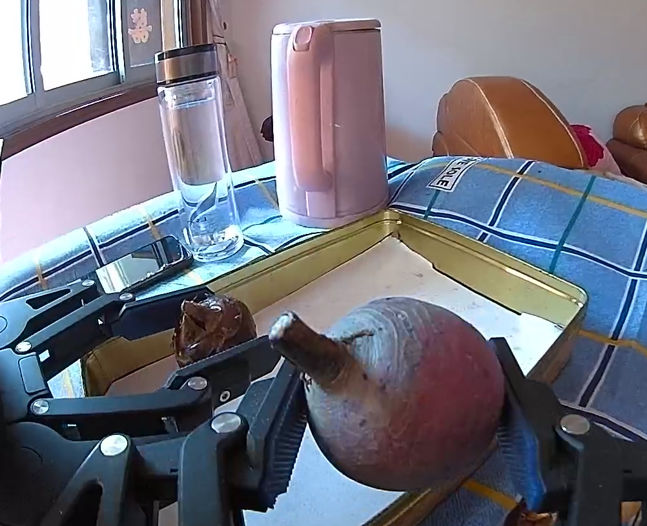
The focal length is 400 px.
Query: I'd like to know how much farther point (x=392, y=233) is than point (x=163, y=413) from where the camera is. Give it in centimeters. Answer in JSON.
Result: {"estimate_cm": 23.6}
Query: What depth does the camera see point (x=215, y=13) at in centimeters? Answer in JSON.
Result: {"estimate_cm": 187.6}
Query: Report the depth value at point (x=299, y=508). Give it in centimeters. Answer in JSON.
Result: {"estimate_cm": 17.0}
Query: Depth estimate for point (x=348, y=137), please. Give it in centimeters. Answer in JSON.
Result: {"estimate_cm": 40.0}
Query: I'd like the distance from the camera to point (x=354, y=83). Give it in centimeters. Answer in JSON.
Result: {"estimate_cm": 37.3}
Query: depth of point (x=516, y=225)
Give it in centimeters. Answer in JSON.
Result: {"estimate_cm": 35.3}
